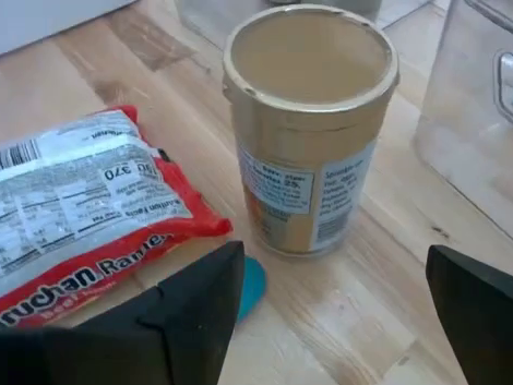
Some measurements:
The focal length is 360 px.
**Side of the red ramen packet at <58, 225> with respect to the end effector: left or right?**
Left

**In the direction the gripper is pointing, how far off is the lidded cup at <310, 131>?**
0.012 meters

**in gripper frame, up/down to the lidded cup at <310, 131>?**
Up 0.037 meters

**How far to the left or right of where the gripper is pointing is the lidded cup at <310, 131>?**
Left 0.009 meters

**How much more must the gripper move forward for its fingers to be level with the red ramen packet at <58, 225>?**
0.043 meters

